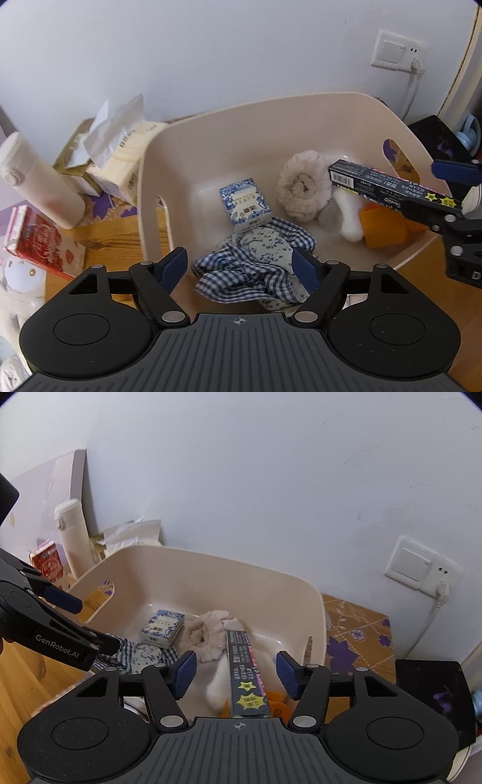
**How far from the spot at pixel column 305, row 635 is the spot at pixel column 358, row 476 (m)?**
0.271 metres

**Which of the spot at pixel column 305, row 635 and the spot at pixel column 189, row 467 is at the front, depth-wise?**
the spot at pixel column 305, row 635

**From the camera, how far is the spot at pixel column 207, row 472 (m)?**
0.377 metres

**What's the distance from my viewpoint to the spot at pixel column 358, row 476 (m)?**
0.288 metres

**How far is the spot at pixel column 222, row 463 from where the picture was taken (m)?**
0.357 metres

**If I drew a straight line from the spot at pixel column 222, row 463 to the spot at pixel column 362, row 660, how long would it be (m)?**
0.423 metres

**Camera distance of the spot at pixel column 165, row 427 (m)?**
0.335 metres

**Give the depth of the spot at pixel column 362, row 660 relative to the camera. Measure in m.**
0.325 metres

